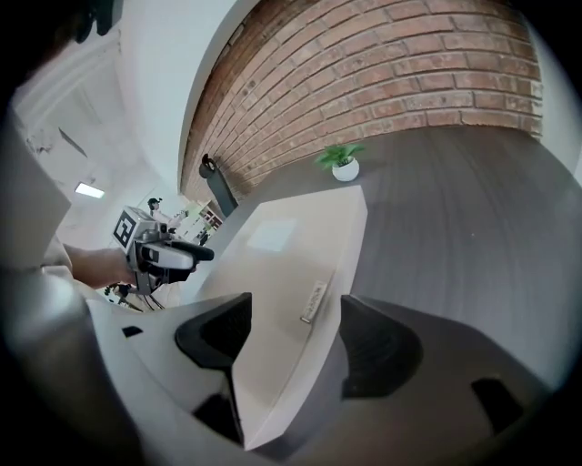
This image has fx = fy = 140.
| the small potted plant z distance from camera (cm) | 27 |
| camera depth of the point at (387, 175) (cm) | 24 |
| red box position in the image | no red box in view |
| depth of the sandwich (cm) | not in the image |
